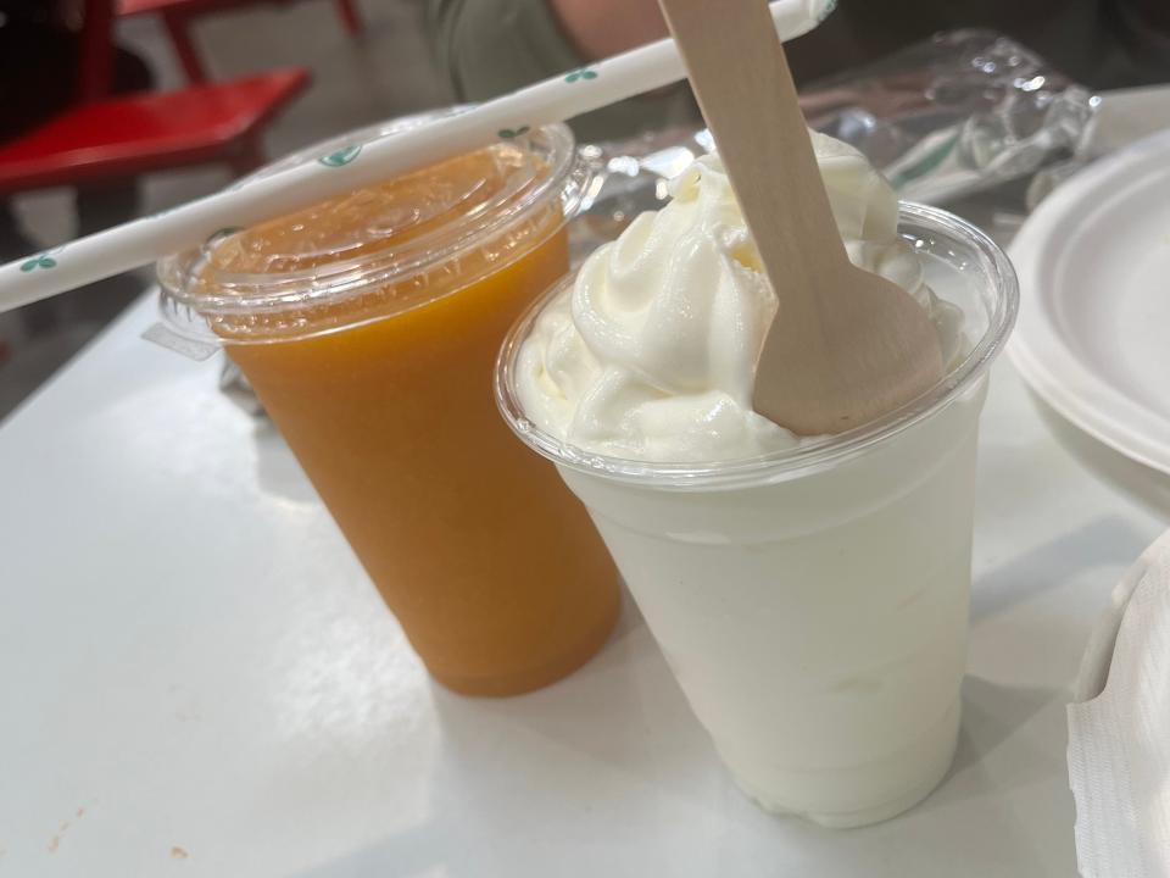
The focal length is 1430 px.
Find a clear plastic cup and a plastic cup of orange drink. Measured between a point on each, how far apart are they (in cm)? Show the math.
Clear plastic cup: at (818, 570), depth ≈ 25.6 cm
Plastic cup of orange drink: at (423, 395), depth ≈ 31.3 cm
Difference across the image ≈ 8.4 cm
Depth difference = 31.3 - 25.6 = 5.7 cm
Total distance = √(difference across the image² + depth difference²) = √(8.4² + 5.7²) = 10.2 cm
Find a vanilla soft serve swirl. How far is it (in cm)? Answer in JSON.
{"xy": [692, 320], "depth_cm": 25.3}
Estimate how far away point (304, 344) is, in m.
0.302
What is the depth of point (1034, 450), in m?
0.385
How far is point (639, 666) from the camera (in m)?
0.355
